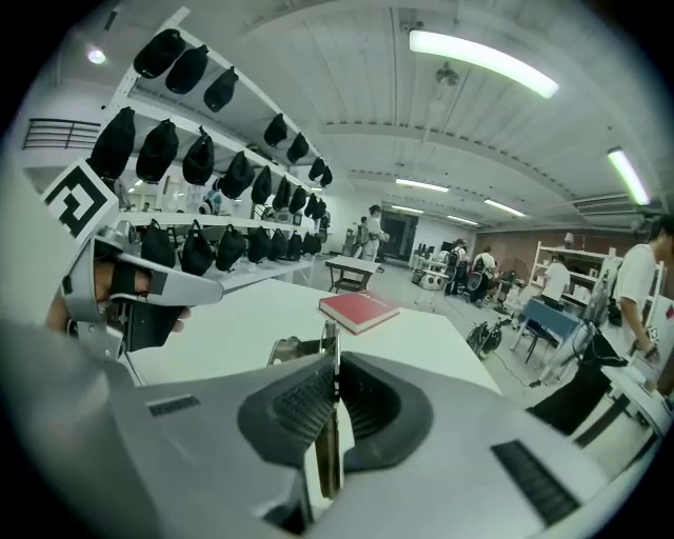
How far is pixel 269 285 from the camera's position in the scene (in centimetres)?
64.3

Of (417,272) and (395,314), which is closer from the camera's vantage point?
(395,314)

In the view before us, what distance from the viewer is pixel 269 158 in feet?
3.691

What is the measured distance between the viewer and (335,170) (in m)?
3.621

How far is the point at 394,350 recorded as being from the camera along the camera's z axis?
35.2 cm

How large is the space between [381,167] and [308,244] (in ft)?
10.560

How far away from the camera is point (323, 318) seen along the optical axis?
461 millimetres

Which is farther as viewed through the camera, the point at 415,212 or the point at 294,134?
the point at 415,212

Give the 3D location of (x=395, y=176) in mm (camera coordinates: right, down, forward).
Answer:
(1440, -2609, 3699)

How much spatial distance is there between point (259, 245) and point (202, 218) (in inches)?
15.81

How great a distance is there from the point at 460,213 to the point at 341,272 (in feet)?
15.202

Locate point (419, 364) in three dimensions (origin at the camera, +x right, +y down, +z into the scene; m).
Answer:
(0.177, 0.204, 0.308)

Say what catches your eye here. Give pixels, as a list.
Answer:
- metal clip [324, 455]

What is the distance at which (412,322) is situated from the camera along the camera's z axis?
49.6 centimetres

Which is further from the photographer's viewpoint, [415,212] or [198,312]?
[415,212]

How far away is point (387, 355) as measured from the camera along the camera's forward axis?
0.333m

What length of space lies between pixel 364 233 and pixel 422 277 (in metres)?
2.370

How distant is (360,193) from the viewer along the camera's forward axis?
443.8 cm
